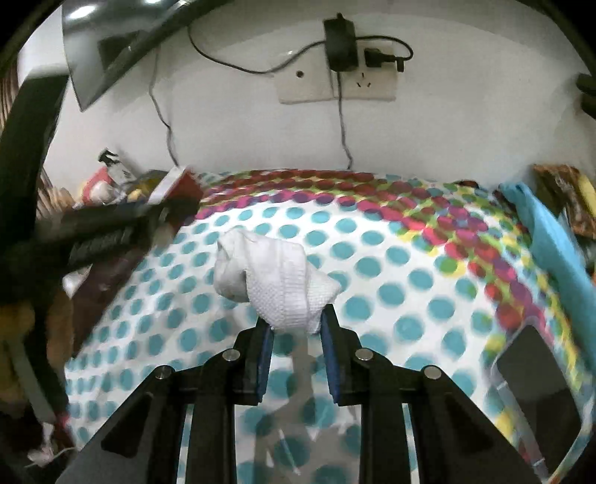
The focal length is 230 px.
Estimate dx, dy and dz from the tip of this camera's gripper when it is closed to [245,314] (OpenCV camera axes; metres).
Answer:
(-0.046, 0.017, 0.063)

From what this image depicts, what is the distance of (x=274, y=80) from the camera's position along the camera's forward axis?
10.48 inches

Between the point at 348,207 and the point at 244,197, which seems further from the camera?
the point at 244,197

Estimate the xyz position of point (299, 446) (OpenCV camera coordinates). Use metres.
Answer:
(0.001, 0.125, 0.109)

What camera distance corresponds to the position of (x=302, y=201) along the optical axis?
0.297 m

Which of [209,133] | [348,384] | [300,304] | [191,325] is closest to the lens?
[348,384]

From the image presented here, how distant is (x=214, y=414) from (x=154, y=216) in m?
0.133

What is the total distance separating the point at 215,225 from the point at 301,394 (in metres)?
0.241

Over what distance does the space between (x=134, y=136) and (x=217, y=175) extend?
12.57 inches

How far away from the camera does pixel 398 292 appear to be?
0.177m

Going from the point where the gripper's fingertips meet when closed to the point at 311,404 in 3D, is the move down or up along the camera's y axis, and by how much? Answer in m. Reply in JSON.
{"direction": "down", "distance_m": 0.066}

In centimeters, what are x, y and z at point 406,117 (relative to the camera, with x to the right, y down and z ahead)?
(14.7, -18.2, 24.4)

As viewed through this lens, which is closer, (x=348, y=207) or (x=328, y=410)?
(x=328, y=410)

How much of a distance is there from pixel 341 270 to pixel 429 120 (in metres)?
0.238

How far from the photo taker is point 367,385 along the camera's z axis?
6.2 centimetres

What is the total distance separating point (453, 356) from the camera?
12.7 centimetres

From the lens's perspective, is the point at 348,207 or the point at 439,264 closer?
the point at 439,264

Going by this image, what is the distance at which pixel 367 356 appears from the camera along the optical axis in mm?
72

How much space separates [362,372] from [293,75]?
344 mm

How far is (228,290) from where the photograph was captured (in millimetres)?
110

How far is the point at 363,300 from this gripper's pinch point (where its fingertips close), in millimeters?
73

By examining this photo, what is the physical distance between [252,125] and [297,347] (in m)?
0.344

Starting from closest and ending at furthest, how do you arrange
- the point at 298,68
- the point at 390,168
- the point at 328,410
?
the point at 328,410
the point at 298,68
the point at 390,168

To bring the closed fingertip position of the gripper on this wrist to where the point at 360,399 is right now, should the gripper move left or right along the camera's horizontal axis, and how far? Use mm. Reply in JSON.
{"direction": "right", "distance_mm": 19}

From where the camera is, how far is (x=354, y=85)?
0.236 meters

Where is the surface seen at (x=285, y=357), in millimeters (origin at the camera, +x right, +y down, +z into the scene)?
(-9, 79, 158)

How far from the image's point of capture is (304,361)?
0.154 metres
